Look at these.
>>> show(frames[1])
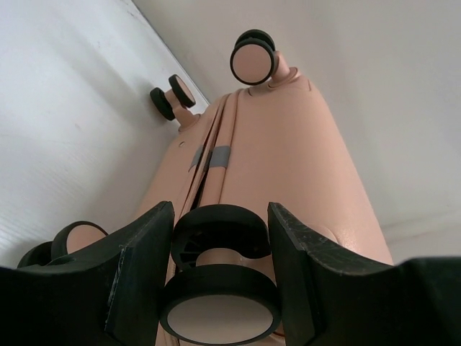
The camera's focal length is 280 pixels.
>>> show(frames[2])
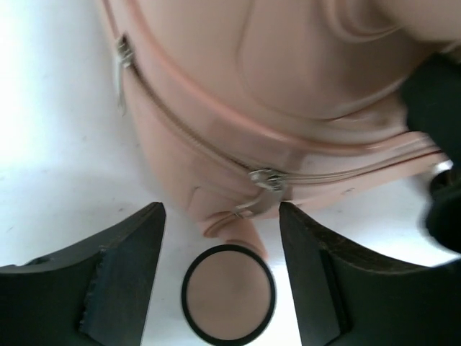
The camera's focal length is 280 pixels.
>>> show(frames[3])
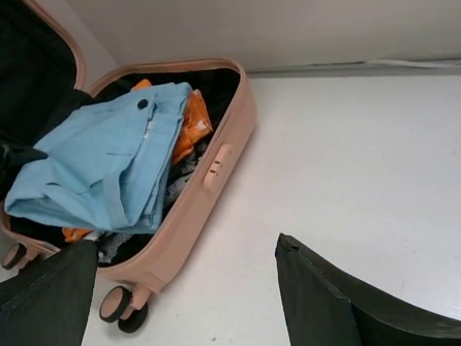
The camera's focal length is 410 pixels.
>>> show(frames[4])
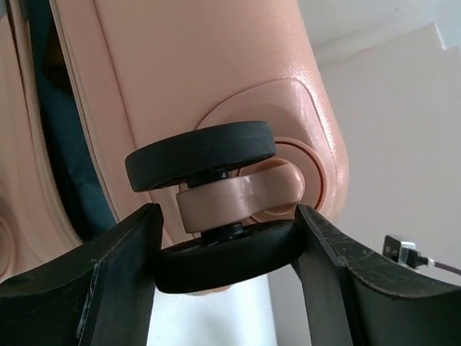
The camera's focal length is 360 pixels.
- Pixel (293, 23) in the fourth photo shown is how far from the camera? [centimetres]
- 19.3 centimetres.
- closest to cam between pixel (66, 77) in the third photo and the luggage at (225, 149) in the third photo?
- The luggage at (225, 149) in the third photo.
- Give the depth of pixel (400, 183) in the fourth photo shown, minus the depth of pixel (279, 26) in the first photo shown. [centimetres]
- 30.7 centimetres.
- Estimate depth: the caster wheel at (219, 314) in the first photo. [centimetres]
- 12.0 centimetres.
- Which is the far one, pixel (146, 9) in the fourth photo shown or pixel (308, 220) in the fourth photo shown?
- Pixel (146, 9) in the fourth photo shown.
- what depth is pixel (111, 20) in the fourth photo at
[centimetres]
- 17.9 centimetres.
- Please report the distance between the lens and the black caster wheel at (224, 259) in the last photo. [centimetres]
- 11.4 centimetres.
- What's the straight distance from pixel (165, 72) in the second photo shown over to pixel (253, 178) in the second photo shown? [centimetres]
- 5.8 centimetres.
